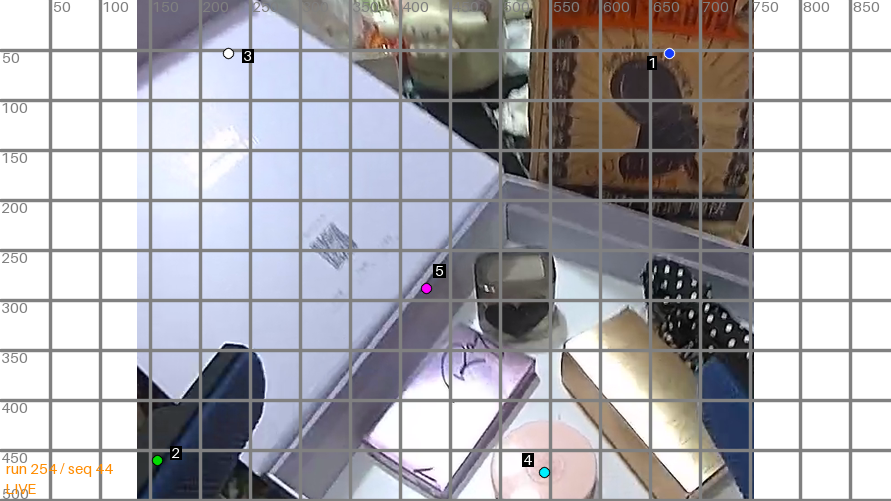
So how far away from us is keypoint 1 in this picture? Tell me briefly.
Keypoint 1 sits about 26.3 centimeters away.
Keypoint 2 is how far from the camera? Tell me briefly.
7.6 centimeters.
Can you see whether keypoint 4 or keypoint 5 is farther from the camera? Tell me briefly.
Farther: keypoint 5
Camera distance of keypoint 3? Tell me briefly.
31.8 centimeters.
